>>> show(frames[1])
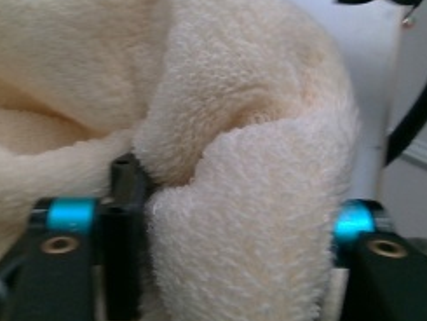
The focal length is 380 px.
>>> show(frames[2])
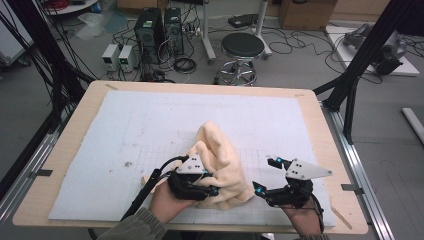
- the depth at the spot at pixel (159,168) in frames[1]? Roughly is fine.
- Roughly 107 mm
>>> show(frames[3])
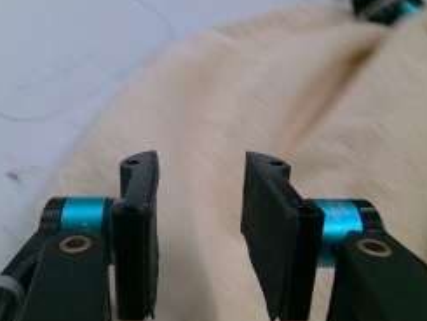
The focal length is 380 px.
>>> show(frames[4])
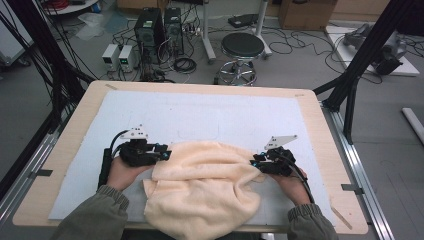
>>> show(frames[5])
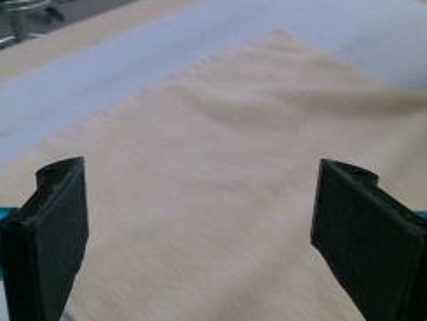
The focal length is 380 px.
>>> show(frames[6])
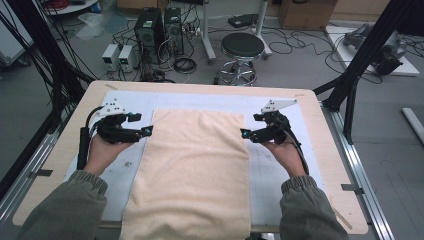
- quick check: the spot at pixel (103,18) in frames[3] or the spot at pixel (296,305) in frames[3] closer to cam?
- The spot at pixel (296,305) in frames[3]
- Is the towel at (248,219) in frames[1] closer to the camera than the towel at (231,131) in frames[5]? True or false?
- True
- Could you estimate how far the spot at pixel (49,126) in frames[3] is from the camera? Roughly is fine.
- Roughly 182 mm
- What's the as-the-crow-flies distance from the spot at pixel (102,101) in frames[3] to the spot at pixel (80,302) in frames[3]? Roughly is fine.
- Roughly 164 mm
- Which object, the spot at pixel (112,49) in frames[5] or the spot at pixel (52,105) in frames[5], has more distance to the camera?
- The spot at pixel (112,49) in frames[5]
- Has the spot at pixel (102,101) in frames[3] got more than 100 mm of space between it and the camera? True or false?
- True
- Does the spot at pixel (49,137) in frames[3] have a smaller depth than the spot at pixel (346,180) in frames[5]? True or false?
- False
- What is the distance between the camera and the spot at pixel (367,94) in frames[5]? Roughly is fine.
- Roughly 378 mm
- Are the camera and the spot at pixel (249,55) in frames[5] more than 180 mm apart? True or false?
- True
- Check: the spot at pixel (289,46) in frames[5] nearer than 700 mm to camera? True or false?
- True
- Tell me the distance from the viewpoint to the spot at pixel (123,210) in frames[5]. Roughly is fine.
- Roughly 244 mm
